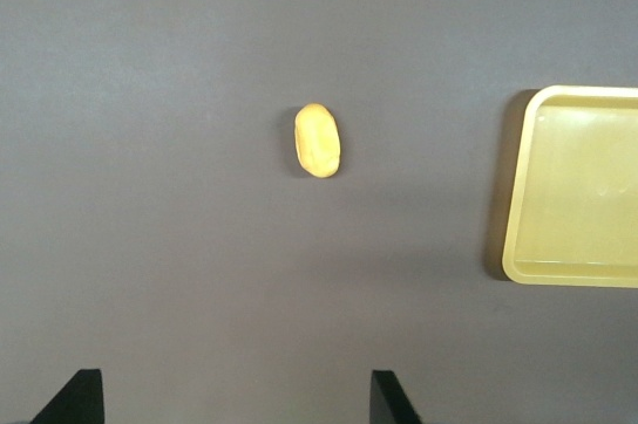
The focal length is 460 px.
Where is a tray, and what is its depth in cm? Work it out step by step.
Location: (581, 202)
Endpoints: (570, 283), (576, 87)
Size in the image = √((576 − 570)² + (283 − 87)²) = 196 px
Real size ≈ 25.8 cm
Distance = focal length × real size ÷ size in the image = 460 × 25.8 ÷ 196 = 60.6 cm
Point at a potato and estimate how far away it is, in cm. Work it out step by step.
Location: (317, 141)
Endpoints: (314, 103), (320, 177)
Size in the image = √((320 − 314)² + (177 − 103)²) = 74 px
Real size ≈ 9.1 cm
Distance = focal length × real size ÷ size in the image = 460 × 9.1 ÷ 74 = 56.6 cm
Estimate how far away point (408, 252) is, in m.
0.631
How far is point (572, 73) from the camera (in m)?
0.574
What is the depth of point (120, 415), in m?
0.698
